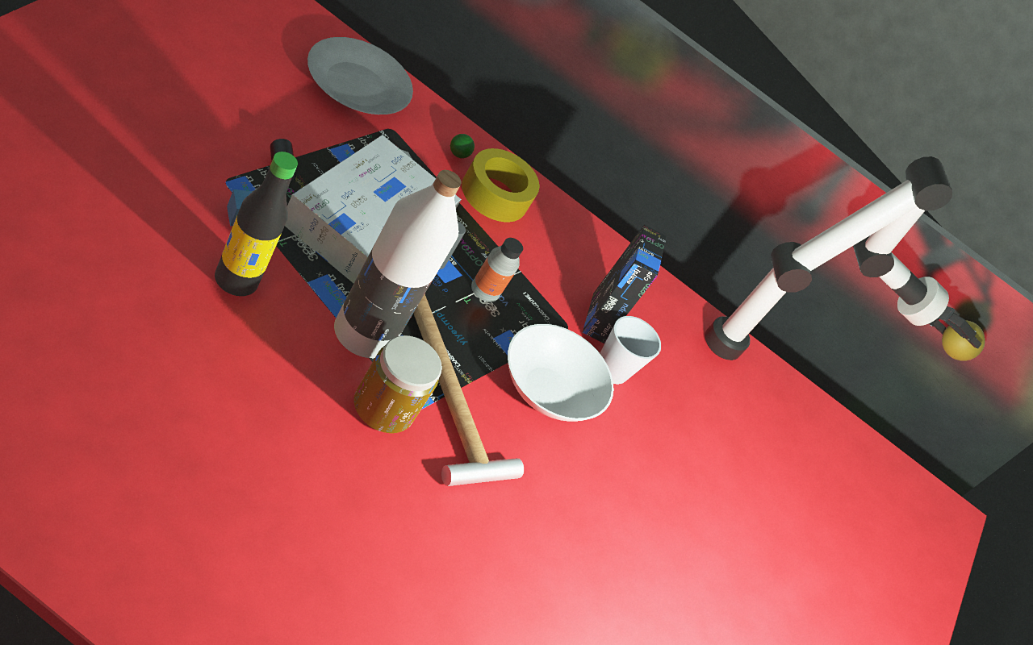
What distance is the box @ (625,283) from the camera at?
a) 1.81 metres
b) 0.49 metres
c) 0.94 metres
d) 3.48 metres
a)
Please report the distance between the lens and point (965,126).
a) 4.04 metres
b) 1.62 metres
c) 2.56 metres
a)
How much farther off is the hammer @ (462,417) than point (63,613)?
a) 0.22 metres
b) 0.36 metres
b)
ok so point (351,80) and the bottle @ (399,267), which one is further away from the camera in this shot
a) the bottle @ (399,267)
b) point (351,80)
b)
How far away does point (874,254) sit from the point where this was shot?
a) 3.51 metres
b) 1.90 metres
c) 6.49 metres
b)
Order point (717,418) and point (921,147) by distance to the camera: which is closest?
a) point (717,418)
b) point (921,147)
a)
